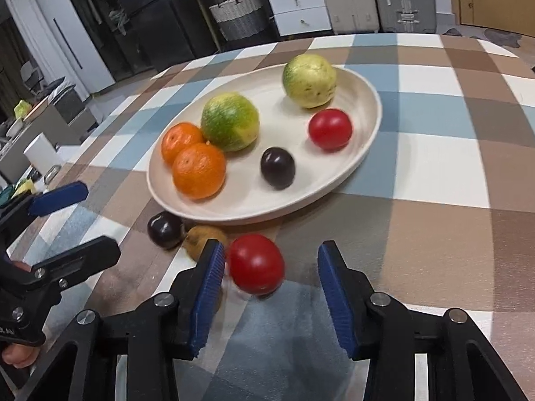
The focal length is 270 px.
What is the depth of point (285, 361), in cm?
11.1
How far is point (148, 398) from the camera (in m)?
0.041
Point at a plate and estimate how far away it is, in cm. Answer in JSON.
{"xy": [246, 199], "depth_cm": 18.7}
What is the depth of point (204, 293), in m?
0.084
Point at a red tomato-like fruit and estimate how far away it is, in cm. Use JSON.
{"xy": [255, 261], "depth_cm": 12.4}
